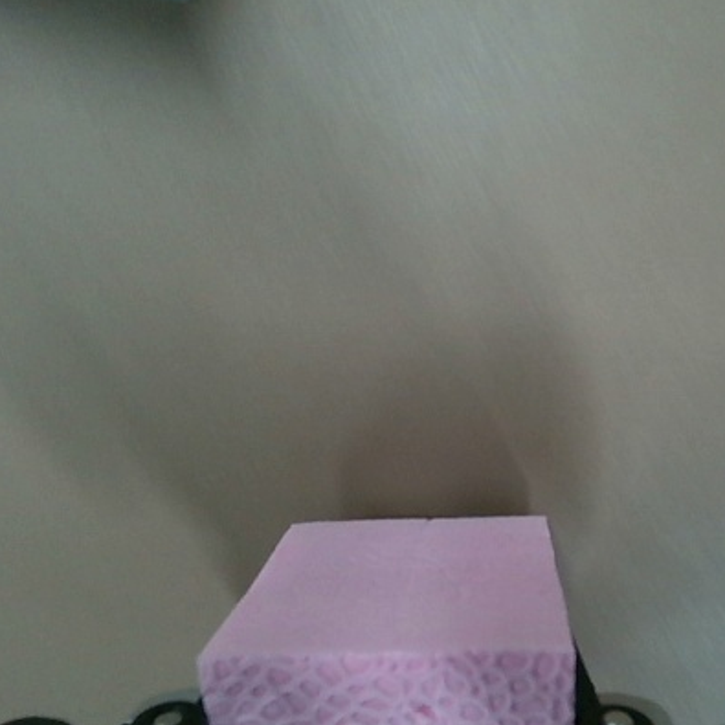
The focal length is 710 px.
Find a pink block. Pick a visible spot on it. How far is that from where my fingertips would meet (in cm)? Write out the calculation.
Where the fingertips would meet: at (412, 680), depth ≈ 16.4 cm
Pink block: at (388, 678), depth ≈ 10.7 cm
Forward = object depth − fingertip depth = 10.7 − 16.4 = -5.7 cm
Right of the fingertips ≈ 0.0 cm
Down from the fingertips ≈ -2.2 cm
Straight-line distance = √(forward² + right² + down²) = √((-5.7)² + 0.0² + (-2.2)²) = 6.1 cm
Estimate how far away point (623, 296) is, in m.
0.16
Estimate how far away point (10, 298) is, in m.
0.17
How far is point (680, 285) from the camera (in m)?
0.16
